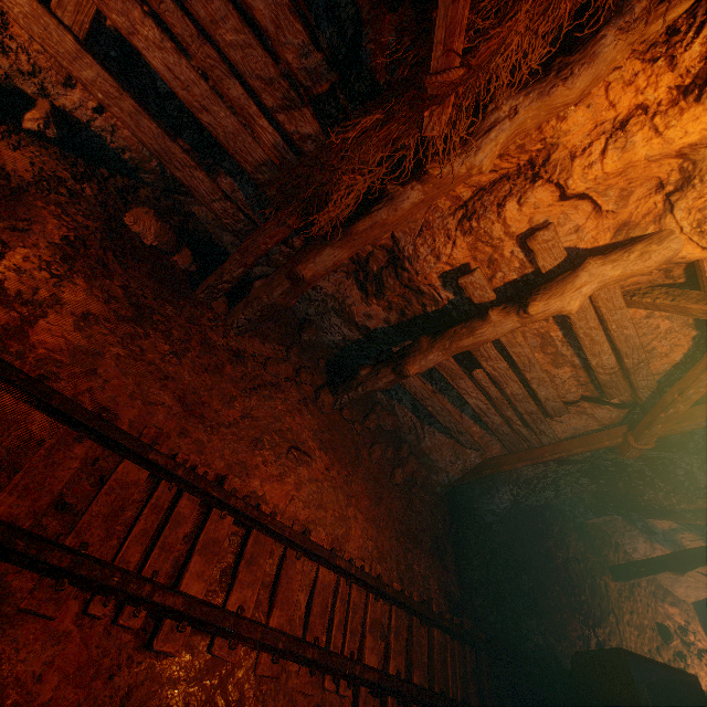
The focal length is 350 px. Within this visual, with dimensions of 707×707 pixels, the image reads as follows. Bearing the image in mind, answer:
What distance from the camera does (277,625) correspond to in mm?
2787

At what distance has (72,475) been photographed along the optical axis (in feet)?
7.18

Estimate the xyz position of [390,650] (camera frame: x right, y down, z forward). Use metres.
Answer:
(0.37, 3.01, 3.58)

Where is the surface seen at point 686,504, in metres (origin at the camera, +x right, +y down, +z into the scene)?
(6.00, 2.72, 6.37)

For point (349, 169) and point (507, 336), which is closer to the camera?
point (349, 169)

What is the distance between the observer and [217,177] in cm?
377

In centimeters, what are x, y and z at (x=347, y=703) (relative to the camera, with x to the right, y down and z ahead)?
(-5, 303, 306)

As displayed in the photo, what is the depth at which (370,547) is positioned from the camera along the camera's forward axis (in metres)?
4.01

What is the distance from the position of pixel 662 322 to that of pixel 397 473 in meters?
3.63

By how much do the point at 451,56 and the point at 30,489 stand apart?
11.5 feet

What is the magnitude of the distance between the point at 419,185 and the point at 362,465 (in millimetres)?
3329

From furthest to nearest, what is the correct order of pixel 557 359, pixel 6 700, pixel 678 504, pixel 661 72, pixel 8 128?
1. pixel 678 504
2. pixel 557 359
3. pixel 8 128
4. pixel 661 72
5. pixel 6 700

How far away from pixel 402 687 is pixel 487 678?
2.02 metres

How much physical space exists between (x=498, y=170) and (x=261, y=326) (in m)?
2.90

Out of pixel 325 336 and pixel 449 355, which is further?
pixel 325 336

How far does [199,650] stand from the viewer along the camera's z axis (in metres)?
2.38

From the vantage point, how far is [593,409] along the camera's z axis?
4871 mm

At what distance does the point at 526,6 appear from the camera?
1.93 m

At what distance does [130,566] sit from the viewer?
222cm

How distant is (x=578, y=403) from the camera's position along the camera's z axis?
4859mm

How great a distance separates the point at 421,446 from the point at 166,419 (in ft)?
13.1

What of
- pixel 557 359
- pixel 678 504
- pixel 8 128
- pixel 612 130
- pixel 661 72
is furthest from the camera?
pixel 678 504

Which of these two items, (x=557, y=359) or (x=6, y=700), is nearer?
(x=6, y=700)
